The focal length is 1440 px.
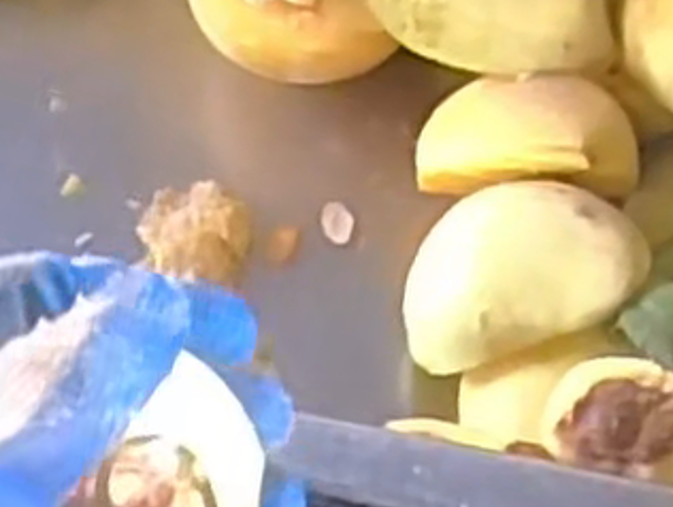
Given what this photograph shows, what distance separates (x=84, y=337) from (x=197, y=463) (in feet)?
0.166

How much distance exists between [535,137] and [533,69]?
2.0cm

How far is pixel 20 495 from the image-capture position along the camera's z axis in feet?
0.781

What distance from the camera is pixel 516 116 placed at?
399 millimetres

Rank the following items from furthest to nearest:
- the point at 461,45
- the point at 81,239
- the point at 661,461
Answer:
the point at 81,239 → the point at 461,45 → the point at 661,461

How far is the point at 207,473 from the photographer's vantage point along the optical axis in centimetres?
29.3

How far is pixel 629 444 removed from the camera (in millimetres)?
354

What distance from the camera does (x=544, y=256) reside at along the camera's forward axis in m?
0.377

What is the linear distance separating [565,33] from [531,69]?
0.015 metres

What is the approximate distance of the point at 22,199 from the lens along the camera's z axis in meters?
0.444

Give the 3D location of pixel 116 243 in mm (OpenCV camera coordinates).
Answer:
(-68, -3, 439)

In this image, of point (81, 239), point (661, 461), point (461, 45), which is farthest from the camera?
point (81, 239)

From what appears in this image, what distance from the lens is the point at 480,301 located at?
375 mm

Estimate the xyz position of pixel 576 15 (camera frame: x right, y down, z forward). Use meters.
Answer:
(0.067, -0.067, 0.406)

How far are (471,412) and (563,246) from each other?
52 mm

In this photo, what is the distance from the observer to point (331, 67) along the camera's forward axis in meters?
0.437

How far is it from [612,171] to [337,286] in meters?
0.089

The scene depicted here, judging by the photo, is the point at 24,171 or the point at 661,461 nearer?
the point at 661,461

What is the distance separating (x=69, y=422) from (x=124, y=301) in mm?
27

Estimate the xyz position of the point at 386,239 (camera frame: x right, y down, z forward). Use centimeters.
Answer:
(1.5, -0.4, 43.6)

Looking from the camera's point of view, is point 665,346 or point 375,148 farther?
point 375,148

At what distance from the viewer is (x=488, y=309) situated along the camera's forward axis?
1.214 feet
